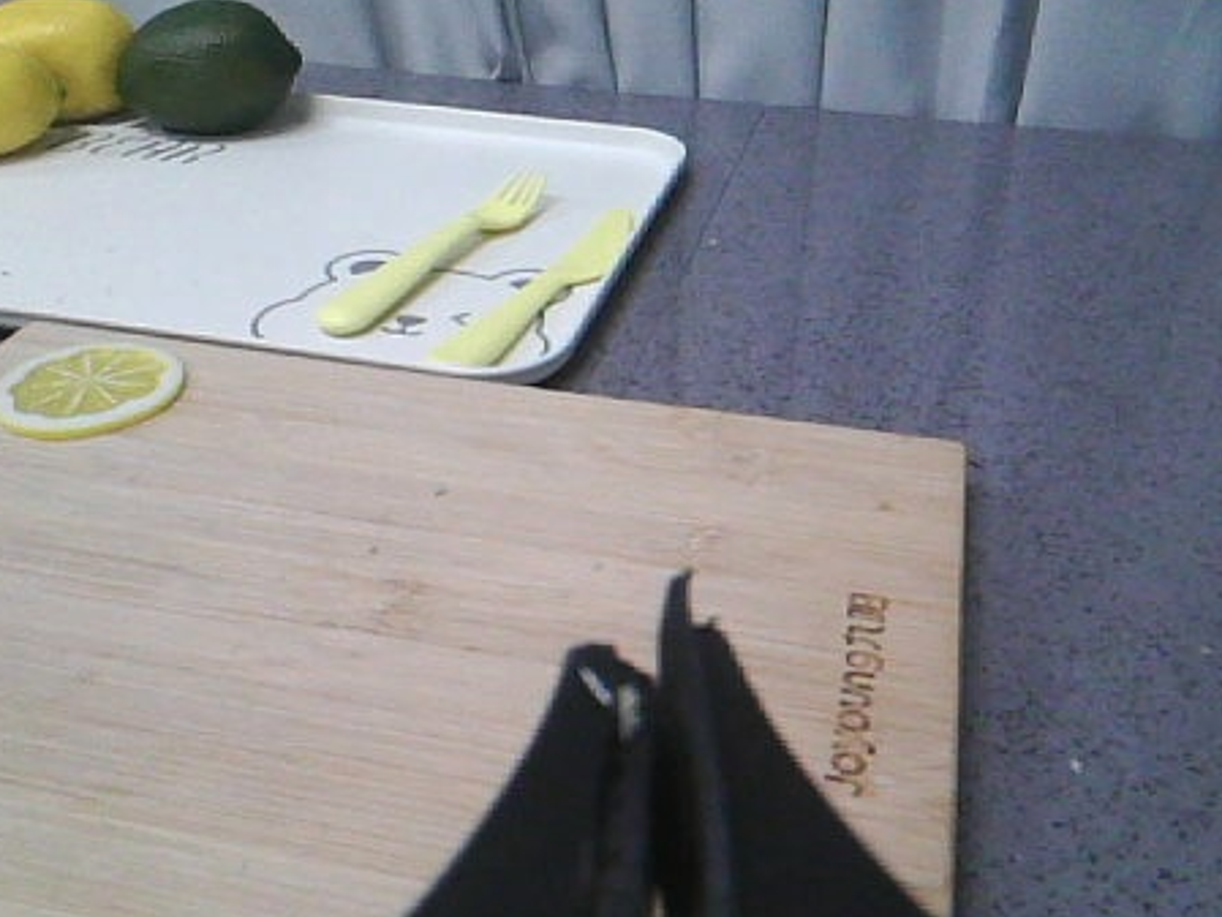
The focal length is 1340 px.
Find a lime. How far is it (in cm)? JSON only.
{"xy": [208, 66], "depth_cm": 66.1}
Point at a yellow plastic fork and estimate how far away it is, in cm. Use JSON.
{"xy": [352, 311], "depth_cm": 51.4}
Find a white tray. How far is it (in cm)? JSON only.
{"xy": [123, 227], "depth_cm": 59.3}
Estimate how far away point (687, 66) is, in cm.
77.8
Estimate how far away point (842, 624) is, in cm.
34.6
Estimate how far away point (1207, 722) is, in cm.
34.0
